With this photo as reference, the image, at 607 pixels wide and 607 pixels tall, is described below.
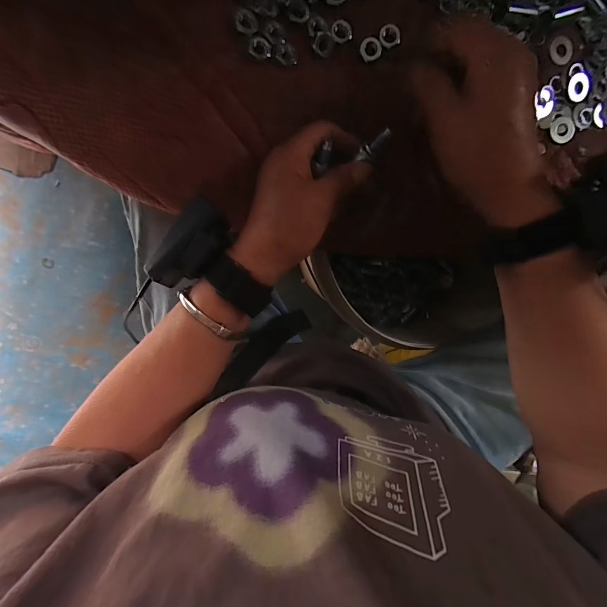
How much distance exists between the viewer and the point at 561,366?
22.5 centimetres

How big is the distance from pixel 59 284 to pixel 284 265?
0.671 meters

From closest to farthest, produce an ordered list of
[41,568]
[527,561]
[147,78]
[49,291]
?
[41,568]
[527,561]
[147,78]
[49,291]

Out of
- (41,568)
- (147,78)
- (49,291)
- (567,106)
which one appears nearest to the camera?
(41,568)

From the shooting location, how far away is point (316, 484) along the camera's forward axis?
0.593ft

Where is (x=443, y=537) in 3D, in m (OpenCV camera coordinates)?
(0.072, 0.121, 0.177)

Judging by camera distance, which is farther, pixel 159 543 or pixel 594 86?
pixel 594 86

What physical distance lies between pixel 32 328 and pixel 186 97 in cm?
68.6

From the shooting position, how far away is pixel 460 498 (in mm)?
199

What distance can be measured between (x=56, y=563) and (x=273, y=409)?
0.410 ft

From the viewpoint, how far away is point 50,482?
0.670ft

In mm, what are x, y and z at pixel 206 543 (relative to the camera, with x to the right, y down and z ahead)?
(-45, 112, 161)

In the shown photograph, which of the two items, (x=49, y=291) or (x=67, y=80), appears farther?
(x=49, y=291)

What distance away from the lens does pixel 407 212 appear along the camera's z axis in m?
0.330

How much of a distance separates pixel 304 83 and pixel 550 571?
0.333m

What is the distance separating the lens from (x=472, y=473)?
218mm

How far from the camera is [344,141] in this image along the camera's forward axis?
0.250 m

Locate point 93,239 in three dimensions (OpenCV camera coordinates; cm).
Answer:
(-43.0, -13.1, 70.1)

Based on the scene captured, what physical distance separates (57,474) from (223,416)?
10.1 centimetres

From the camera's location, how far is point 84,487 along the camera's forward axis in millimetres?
205

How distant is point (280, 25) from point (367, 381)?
0.983ft

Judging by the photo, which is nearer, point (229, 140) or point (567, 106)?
point (229, 140)

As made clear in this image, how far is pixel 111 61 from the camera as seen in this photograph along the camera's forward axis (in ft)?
0.745
